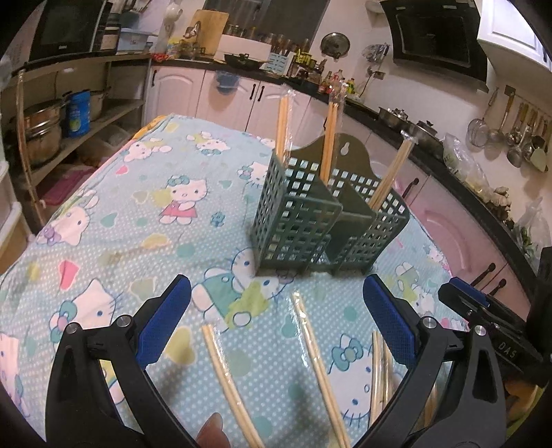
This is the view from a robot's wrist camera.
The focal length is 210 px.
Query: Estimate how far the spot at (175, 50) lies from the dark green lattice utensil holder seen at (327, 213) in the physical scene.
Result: 81.9 in
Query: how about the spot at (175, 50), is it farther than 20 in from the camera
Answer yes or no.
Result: Yes
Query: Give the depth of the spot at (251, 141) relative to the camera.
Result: 22.0 in
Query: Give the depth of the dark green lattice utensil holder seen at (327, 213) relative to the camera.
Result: 8.2 in
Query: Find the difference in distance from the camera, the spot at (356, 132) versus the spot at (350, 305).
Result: 28.4 in
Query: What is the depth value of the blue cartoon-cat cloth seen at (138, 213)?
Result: 9.6 in
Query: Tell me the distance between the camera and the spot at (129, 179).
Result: 11.3 in
